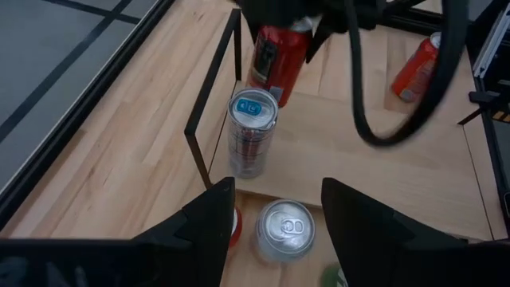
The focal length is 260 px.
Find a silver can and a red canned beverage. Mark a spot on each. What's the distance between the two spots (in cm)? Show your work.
Silver can: at (252, 104), depth ≈ 26.9 cm
Red canned beverage: at (282, 44), depth ≈ 28.9 cm
Gap in the image plane ≈ 7.9 cm
Depth gap = 28.9 - 26.9 = 2.0 cm
Distance = sqrt(gap in the image plane^2 + depth gap^2) = sqrt(7.9^2 + 2.0^2) = 8.1 cm
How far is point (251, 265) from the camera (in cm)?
35.5
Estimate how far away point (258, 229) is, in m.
0.27
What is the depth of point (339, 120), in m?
0.43
